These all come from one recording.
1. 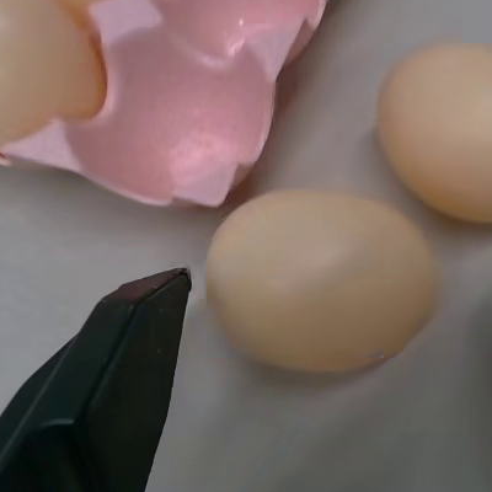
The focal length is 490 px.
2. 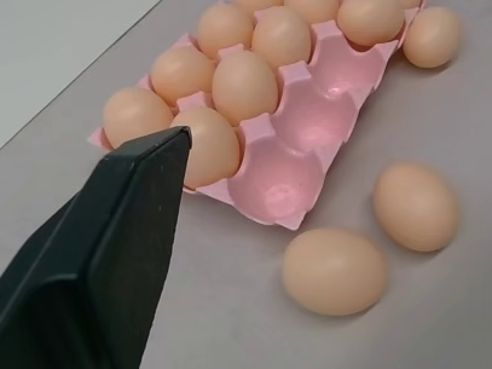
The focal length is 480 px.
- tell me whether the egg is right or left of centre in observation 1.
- Right
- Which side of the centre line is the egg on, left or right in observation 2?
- Right
